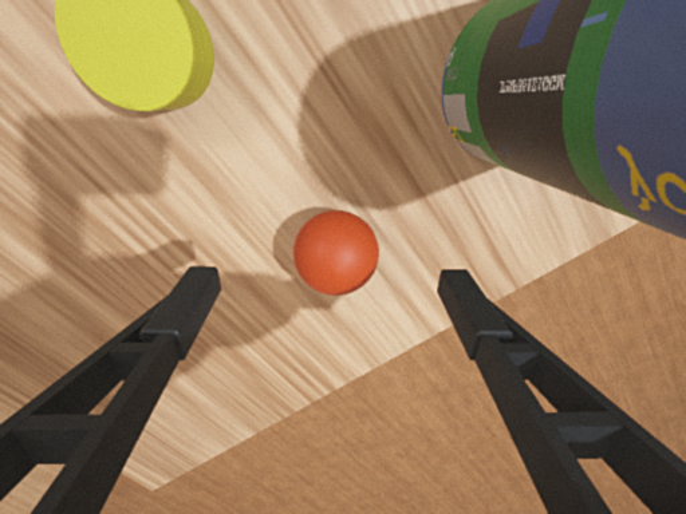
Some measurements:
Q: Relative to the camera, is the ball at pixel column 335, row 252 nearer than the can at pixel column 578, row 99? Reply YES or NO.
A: NO.
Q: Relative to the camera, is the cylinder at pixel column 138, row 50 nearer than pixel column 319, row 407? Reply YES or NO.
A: YES.
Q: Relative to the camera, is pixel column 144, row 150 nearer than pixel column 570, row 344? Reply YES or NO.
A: YES.
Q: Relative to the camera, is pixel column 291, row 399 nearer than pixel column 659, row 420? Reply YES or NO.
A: YES.
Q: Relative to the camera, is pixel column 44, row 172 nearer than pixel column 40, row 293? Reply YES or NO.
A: YES.
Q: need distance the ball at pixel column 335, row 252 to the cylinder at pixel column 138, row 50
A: About 9.9 cm.
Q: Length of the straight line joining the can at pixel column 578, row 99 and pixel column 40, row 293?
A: About 24.7 cm.
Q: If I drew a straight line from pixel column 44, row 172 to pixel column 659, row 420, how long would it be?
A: About 215.9 cm.
